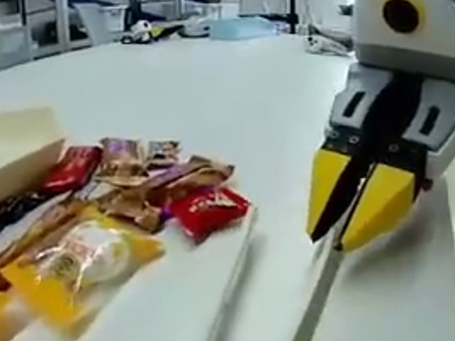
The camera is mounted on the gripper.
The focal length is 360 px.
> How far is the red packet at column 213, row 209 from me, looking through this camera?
roughly 19.7 cm
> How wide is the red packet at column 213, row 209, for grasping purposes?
roughly 2.3 cm
